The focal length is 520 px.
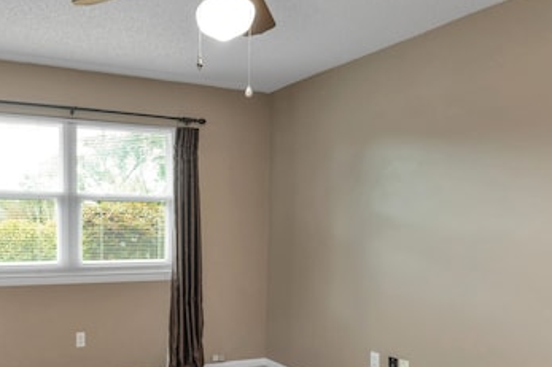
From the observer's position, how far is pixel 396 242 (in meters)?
3.63

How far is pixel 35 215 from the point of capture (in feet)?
12.5

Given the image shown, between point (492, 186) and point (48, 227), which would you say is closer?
point (492, 186)

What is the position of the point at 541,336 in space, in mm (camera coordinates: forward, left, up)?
(2829, -1306, -772)

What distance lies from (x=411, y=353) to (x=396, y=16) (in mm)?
2069

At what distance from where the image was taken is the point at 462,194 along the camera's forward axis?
3247 mm

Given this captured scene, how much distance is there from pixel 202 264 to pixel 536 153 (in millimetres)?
2662

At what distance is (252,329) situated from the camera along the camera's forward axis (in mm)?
4775

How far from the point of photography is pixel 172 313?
4251 mm

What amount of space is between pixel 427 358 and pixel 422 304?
0.33 meters

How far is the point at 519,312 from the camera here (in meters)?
2.93

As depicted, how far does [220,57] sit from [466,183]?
6.07 ft

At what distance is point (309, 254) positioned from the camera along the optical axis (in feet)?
14.4

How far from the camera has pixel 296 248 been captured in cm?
452

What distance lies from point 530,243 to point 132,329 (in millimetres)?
2927

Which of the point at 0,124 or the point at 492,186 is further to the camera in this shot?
the point at 0,124

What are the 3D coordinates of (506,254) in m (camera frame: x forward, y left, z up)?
(3.01, -1.21, -0.39)

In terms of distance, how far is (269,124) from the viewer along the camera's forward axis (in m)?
4.93

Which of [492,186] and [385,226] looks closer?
[492,186]

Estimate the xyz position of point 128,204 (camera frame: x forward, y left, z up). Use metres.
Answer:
(4.25, 1.25, -0.17)

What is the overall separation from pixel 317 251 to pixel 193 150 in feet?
4.36
